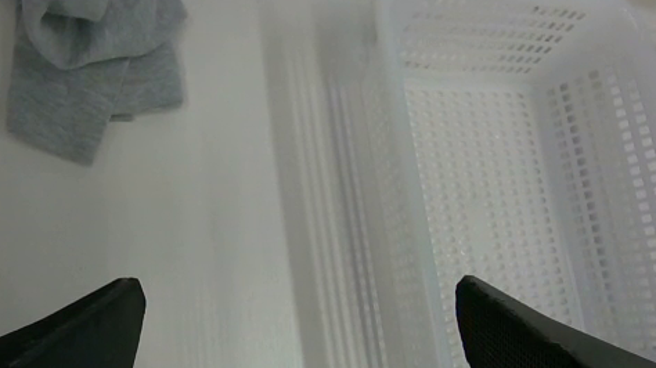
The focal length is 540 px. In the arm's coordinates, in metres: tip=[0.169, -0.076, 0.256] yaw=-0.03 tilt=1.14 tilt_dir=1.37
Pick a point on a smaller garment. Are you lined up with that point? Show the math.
Smaller garment: pixel (76, 13)
Where the gripper would land if lowered straight down: (174, 328)
Offset right in the image ≈ -0.077 m
Offset up in the image ≈ 0.167 m
Image right, in the arm's axes = (cos(yaw), sin(yaw)) = (cos(-0.03), sin(-0.03)) = (1.000, -0.030)
Image up, in the arm's axes = (-sin(yaw), cos(yaw)) = (0.030, 1.000)
Move = offset right × image right + offset up × image up = -0.077 × (1.000, -0.030) + 0.167 × (0.030, 1.000) = (-0.072, 0.169) m
Target = tip + move = (0.169, -0.076) + (-0.072, 0.169) = (0.097, 0.093) m
Distance to move = √((-0.072)² + 0.169²) = 0.184 m
Lined up (within 0.02 m)? 0.184 ≥ 0.02, so no
